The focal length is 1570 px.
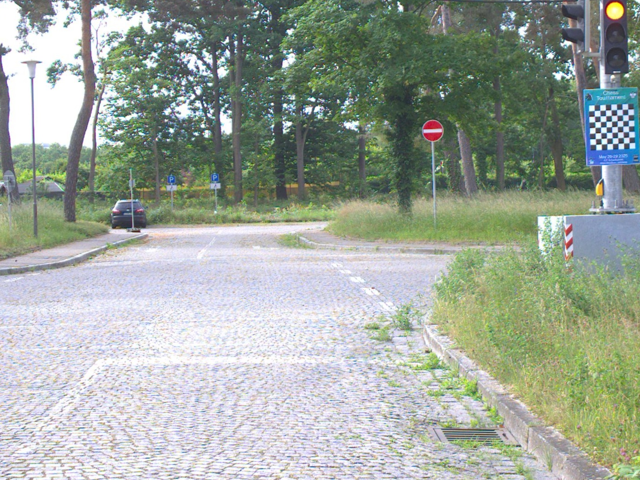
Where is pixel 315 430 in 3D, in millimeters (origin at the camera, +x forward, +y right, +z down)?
(10137, -30, 1217)

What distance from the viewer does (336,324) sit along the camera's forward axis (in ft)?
58.3

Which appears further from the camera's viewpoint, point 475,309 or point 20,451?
point 475,309

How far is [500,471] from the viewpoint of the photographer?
29.4ft

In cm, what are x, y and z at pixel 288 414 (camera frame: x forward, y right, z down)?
(1071, -22, 118)

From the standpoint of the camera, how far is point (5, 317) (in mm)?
19614

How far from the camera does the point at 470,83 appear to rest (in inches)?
1843

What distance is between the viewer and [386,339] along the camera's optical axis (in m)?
16.2

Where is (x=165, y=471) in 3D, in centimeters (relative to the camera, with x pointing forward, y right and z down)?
(846, -83, 124)

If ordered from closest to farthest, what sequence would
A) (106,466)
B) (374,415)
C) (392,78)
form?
1. (106,466)
2. (374,415)
3. (392,78)

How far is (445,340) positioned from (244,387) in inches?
130

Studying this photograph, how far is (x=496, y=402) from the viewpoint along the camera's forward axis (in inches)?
445

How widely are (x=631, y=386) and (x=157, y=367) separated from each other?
5416 millimetres

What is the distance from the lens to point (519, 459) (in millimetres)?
9466

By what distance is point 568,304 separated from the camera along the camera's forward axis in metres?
13.6

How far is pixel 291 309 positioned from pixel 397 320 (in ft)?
7.60

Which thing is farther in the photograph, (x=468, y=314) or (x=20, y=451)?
(x=468, y=314)

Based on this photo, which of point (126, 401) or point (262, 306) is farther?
point (262, 306)

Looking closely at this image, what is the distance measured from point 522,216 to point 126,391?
97.7ft

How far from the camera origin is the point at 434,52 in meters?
45.0

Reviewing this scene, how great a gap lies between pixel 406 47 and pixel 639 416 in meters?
35.9

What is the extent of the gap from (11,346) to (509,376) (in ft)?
19.8

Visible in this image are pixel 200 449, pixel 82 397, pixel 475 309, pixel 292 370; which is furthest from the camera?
pixel 475 309
